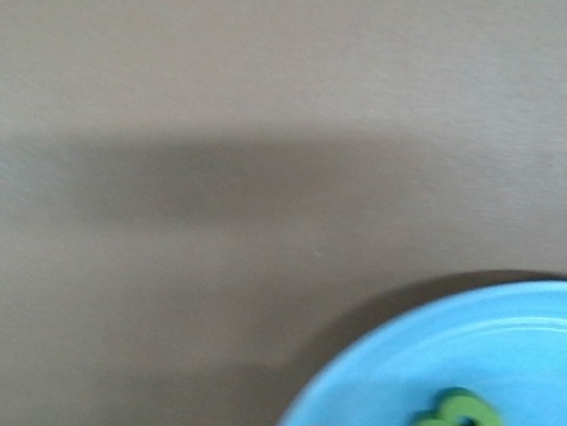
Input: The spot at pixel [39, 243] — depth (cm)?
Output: approx. 22.2 centimeters
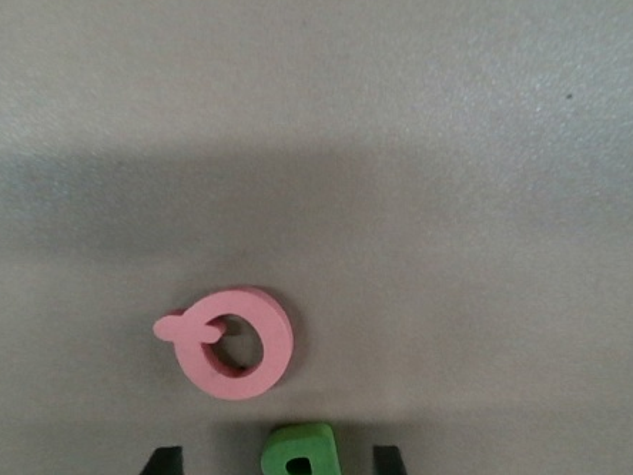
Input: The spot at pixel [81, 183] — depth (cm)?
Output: approx. 15.7 centimeters
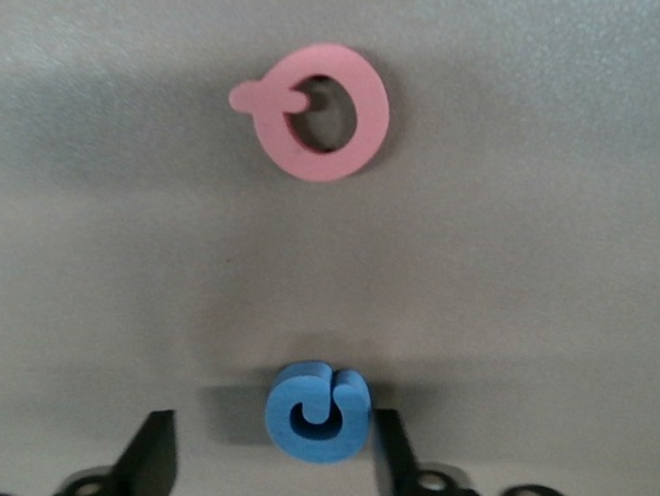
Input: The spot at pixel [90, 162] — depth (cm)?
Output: approx. 14.2 centimeters
